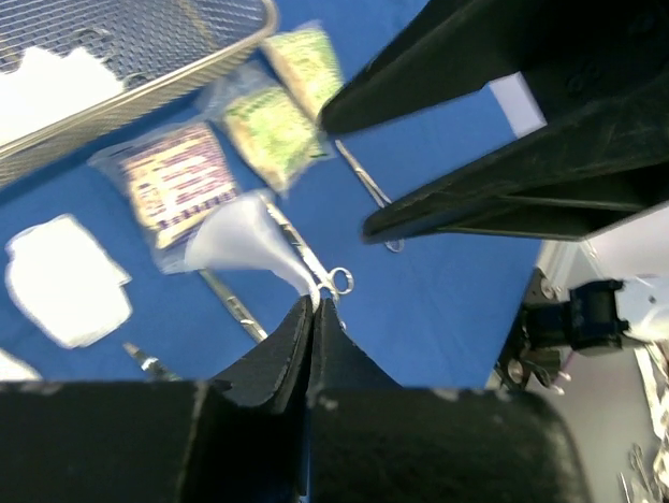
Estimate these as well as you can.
<question>Answer this for the image: pixel (11, 301) closer to the camera than pixel (477, 264)?</question>
<answer>Yes.</answer>
<question>Range to pixel (234, 302)? Use meters. Just the number.</question>
<answer>0.347</answer>
<question>Please report the distance between the lens and pixel (402, 370). Use meters. Just the number.</question>
<answer>0.438</answer>
<question>what is the distance from camera to pixel (364, 269) minus the distance to pixel (476, 88)
Use meters. Just the number.</question>
<answer>0.299</answer>
<question>Find the distance between pixel (27, 108) and the camera. Use meters. Just the number.</question>
<answer>0.277</answer>
<question>I'm wondering how far pixel (402, 370) is from pixel (234, 302). Use meters. Just the number.</question>
<answer>0.195</answer>
<question>Tell me the distance between pixel (27, 108) and pixel (476, 88). Use meters. Just the number.</question>
<answer>0.288</answer>
